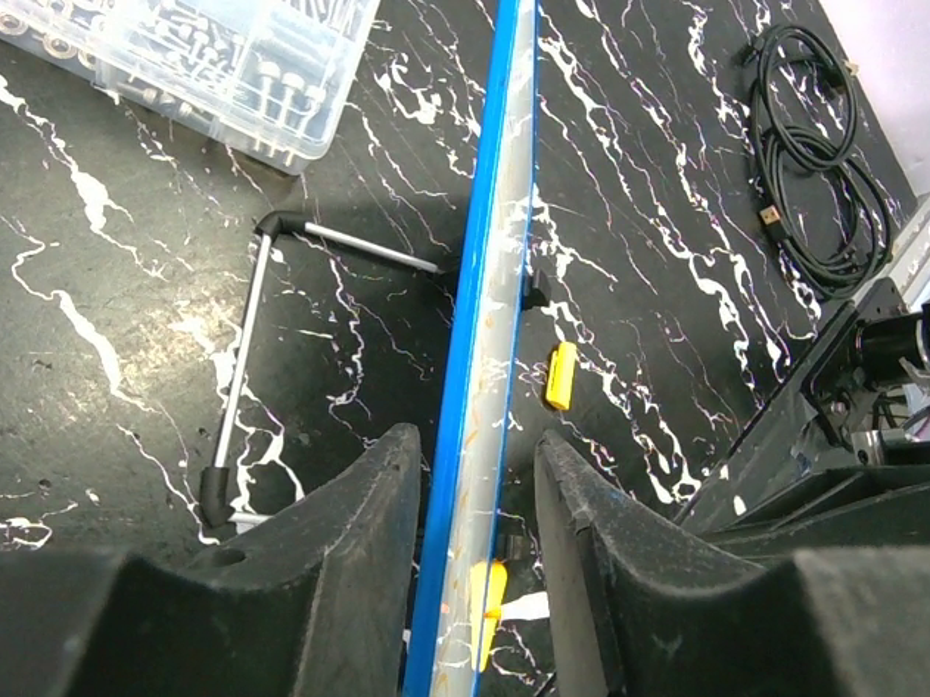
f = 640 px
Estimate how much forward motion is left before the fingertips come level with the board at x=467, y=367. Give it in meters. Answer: 0.012 meters.
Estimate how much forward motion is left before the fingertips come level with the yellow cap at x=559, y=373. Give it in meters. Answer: 0.167 meters.
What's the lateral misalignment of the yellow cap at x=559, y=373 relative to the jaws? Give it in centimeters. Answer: Right 4.9 centimeters.
